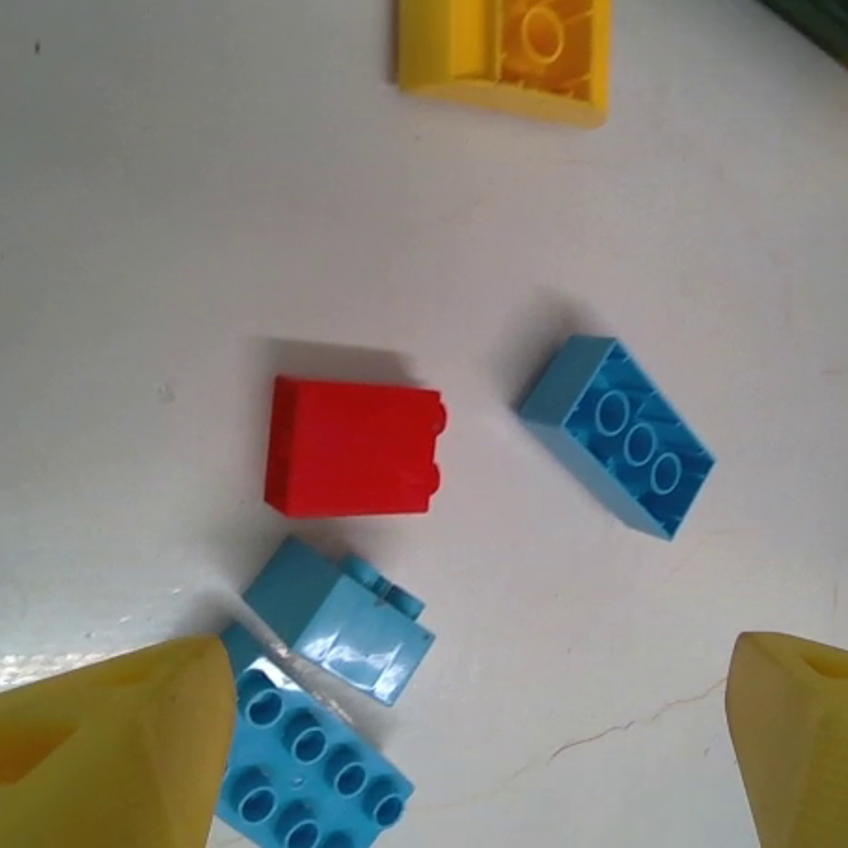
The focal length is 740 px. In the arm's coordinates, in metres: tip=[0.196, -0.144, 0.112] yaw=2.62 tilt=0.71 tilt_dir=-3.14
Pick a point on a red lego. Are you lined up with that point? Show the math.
Red lego: pixel (351, 448)
Spot straight below the gripper: (229, 510)
Error right in the picture: about 0.024 m
Error up in the picture: about 0.014 m
Picture right, in the arm's axes = (cos(yaw), sin(yaw)) = (cos(2.62), sin(2.62)) = (-0.867, 0.498)
Picture up, in the arm's axes = (-sin(yaw), cos(yaw)) = (-0.498, -0.867)
Move = error right * picture right + error up * picture up = 0.024 * (-0.867, 0.498) + 0.014 * (-0.498, -0.867) = (-0.028, 0.000) m
Target = tip + move = (0.196, -0.144) + (-0.028, 0.000) = (0.168, -0.144) m
Length of the move = sqrt((-0.028)^2 + 0.000^2) = 0.028 m
Lined up (within 0.02 m)? 0.028 >= 0.02, so no
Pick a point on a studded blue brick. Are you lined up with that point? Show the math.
Studded blue brick: pixel (597, 410)
Spot straight below the gripper: (229, 510)
Error right in the picture: about 0.096 m
Error up in the picture: about 0.017 m
Picture right, in the arm's axes = (cos(yaw), sin(yaw)) = (cos(2.62), sin(2.62)) = (-0.867, 0.498)
Picture up, in the arm's axes = (-sin(yaw), cos(yaw)) = (-0.498, -0.867)
Move = error right * picture right + error up * picture up = 0.096 * (-0.867, 0.498) + 0.017 * (-0.498, -0.867) = (-0.092, 0.033) m
Target = tip + move = (0.196, -0.144) + (-0.092, 0.033) = (0.104, -0.111) m
Length of the move = sqrt((-0.092)^2 + 0.033^2) = 0.098 m
Lined up (within 0.02 m)? 0.098 >= 0.02, so no
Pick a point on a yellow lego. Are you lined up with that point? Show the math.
Yellow lego: pixel (506, 32)
Spot straight below the gripper: (229, 510)
Error right in the picture: about 0.066 m
Error up in the picture: about 0.114 m
Picture right, in the arm's axes = (cos(yaw), sin(yaw)) = (cos(2.62), sin(2.62)) = (-0.867, 0.498)
Picture up, in the arm's axes = (-sin(yaw), cos(yaw)) = (-0.498, -0.867)
Move = error right * picture right + error up * picture up = 0.066 * (-0.867, 0.498) + 0.114 * (-0.498, -0.867) = (-0.114, -0.066) m
Target = tip + move = (0.196, -0.144) + (-0.114, -0.066) = (0.082, -0.210) m
Length of the move = sqrt((-0.114)^2 + (-0.066)^2) = 0.132 m
Lined up (within 0.02 m)? 0.132 >= 0.02, so no
